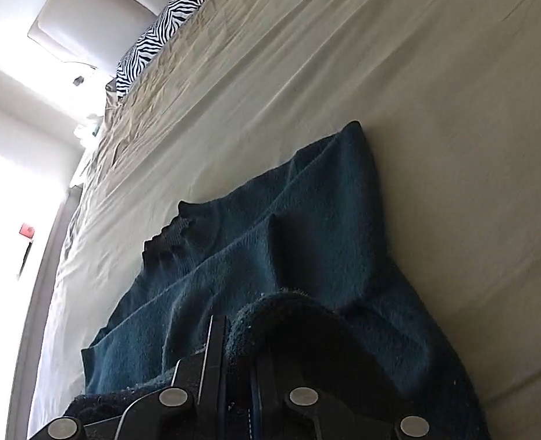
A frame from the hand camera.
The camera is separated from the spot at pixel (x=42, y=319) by 137.5 centimetres.
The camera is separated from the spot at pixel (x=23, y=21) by 140.6 centimetres.
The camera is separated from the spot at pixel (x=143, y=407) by 6.9 centimetres.
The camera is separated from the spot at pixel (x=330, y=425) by 6.6 centimetres.
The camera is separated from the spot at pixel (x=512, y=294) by 15.9 centimetres.
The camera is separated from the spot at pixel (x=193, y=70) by 79.5 centimetres.
